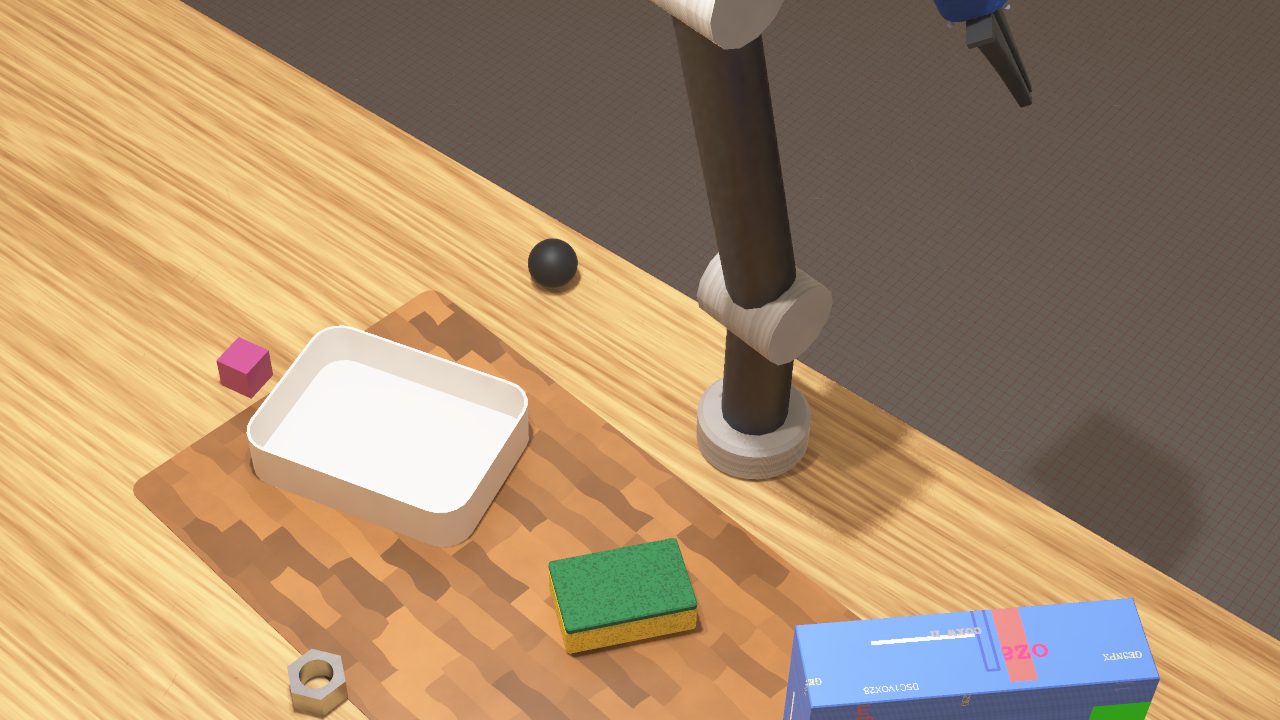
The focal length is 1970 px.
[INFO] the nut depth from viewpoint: 5 feet
